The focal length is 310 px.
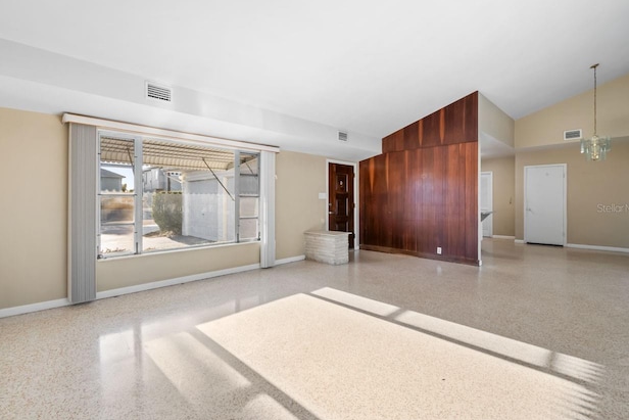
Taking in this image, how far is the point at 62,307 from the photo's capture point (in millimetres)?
3754

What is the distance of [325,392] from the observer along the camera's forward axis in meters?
2.05

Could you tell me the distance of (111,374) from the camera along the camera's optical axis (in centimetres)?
227

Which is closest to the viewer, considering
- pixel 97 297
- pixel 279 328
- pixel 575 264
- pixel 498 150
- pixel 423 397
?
pixel 423 397

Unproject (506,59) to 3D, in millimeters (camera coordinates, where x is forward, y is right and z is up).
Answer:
(4830, 3025, 2356)

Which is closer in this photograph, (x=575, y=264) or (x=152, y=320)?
(x=152, y=320)

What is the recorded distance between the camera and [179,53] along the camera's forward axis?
3334 millimetres

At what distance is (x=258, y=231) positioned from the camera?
19.4 feet

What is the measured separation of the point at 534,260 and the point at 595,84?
400 centimetres

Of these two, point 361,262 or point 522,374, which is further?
point 361,262

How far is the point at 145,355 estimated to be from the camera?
2552 millimetres

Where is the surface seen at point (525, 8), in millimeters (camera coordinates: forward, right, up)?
(3750, 2577, 2456)

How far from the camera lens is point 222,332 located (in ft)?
9.84

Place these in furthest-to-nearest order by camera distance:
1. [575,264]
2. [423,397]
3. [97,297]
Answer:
[575,264]
[97,297]
[423,397]

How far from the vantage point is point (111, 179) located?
424cm

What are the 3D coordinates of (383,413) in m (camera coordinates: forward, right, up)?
(1.84, 0.41, -1.20)

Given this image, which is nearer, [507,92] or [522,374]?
[522,374]

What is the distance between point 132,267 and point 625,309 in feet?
20.2

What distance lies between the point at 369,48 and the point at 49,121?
3.95m

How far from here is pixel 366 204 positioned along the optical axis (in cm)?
794

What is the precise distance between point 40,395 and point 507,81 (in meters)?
7.32

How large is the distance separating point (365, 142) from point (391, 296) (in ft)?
12.4

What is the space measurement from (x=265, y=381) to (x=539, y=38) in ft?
18.3
